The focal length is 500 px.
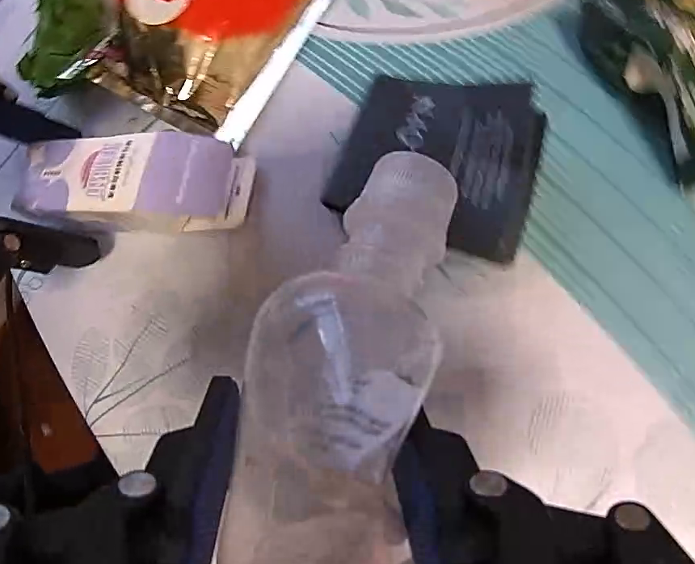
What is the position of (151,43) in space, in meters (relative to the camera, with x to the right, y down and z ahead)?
(-0.090, -0.111, 0.197)

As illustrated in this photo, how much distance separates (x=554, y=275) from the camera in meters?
0.160

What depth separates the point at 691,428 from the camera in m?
0.136

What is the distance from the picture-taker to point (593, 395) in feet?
0.486

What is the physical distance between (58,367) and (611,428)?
229mm

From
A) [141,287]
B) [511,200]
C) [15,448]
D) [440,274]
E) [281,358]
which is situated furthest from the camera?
[15,448]

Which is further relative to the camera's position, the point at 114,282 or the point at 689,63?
the point at 114,282

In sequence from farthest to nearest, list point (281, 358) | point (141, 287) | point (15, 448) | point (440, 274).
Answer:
point (15, 448) → point (141, 287) → point (440, 274) → point (281, 358)

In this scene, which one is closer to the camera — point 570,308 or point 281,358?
point 281,358

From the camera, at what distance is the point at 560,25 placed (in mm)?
178

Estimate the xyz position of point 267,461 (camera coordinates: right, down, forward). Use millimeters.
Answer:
(-17, 40, 104)

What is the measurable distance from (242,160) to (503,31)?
0.123 meters

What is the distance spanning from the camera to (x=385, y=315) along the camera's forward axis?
11.5 cm

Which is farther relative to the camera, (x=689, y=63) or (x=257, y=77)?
(x=257, y=77)

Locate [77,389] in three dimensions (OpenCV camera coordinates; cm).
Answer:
(-12.0, 5.0, 19.5)

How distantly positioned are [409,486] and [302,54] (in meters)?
0.184

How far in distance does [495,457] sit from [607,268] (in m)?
0.074

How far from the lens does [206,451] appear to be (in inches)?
3.52

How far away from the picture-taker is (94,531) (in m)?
0.063

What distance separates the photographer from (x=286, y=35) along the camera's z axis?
0.676 ft

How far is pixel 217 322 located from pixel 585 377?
135 mm

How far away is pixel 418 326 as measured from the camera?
116 millimetres

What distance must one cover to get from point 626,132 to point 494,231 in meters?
0.076
